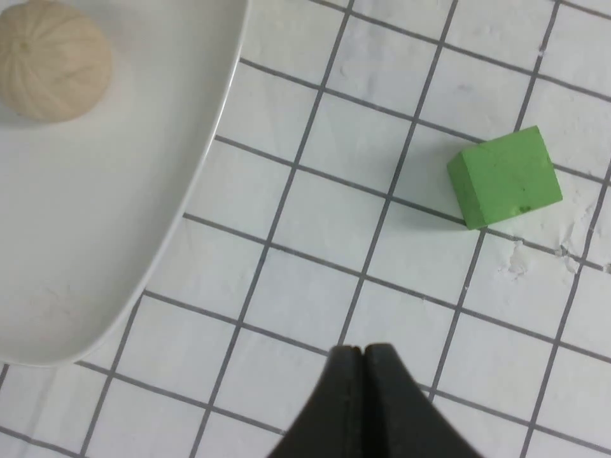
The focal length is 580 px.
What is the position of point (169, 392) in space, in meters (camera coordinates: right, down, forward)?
(-0.064, 0.078, 0.277)

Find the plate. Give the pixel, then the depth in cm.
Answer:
(44, 254), 27.4 cm

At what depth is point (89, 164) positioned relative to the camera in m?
0.280

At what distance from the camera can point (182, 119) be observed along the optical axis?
0.285 m

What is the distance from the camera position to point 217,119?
269mm

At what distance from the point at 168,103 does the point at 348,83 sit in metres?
0.089

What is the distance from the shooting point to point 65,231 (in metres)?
0.275

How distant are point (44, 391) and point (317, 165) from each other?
168mm

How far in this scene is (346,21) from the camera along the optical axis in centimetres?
29.4

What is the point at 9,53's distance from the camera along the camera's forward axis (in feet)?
0.810

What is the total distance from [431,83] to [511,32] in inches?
1.90

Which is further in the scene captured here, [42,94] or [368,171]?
[368,171]

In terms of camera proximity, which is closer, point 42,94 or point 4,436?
point 42,94

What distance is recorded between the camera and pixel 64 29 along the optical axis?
253 mm

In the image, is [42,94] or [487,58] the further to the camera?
[487,58]

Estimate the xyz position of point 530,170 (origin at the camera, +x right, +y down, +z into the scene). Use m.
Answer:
(0.096, -0.025, 0.244)

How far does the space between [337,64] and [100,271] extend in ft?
0.497

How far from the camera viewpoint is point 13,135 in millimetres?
282
